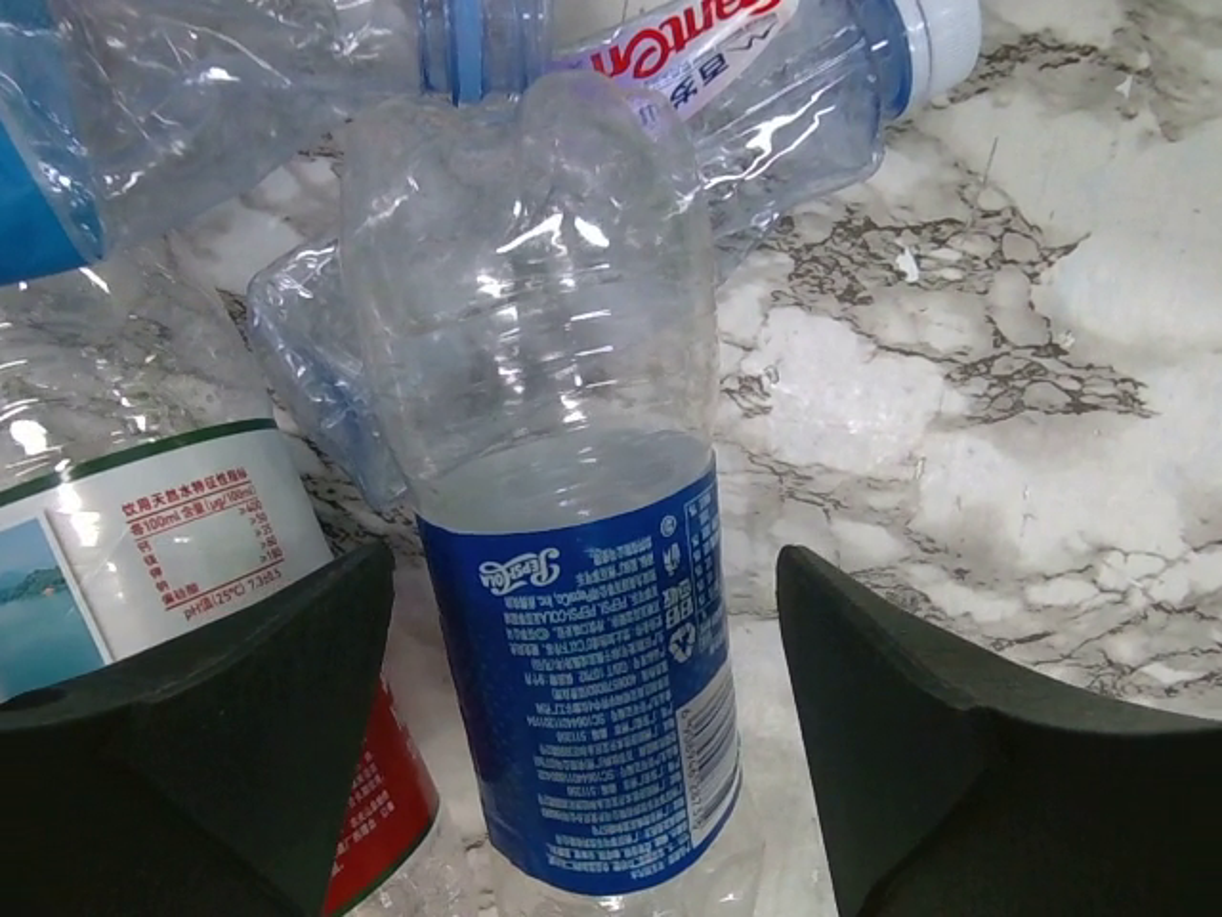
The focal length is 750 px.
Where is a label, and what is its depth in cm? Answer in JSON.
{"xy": [587, 639], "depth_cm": 12.0}
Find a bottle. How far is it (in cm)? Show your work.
Location: (527, 266)
Endpoints: (419, 514), (714, 489)
Span in pixels = √((714 − 419)² + (514 − 489)²) = 296 px
True span ≈ 5.0 cm
Depth = focal length × true span ÷ span in pixels = 750 × 5.0 ÷ 296 = 12.7 cm
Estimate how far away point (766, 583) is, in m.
0.21
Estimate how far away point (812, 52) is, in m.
0.17
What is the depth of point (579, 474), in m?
0.12
